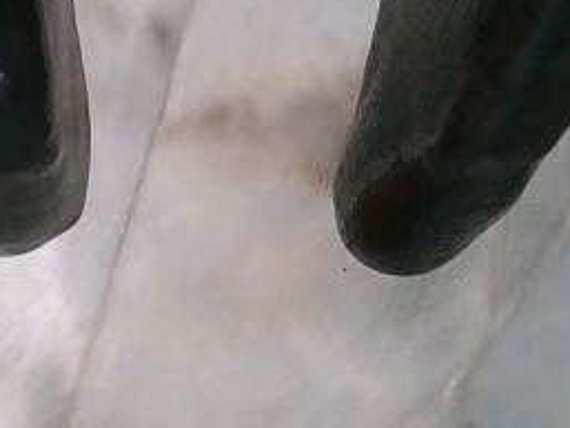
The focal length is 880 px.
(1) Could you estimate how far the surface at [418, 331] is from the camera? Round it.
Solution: 64 cm
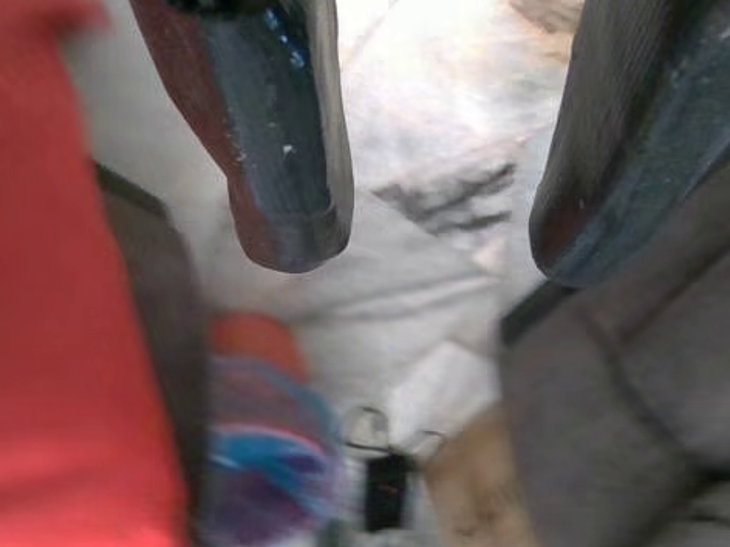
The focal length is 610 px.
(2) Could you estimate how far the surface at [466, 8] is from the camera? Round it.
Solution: 72 cm
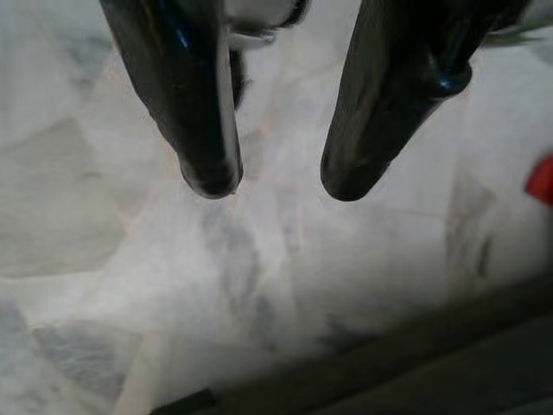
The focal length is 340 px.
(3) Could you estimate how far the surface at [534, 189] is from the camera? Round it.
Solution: 79 cm
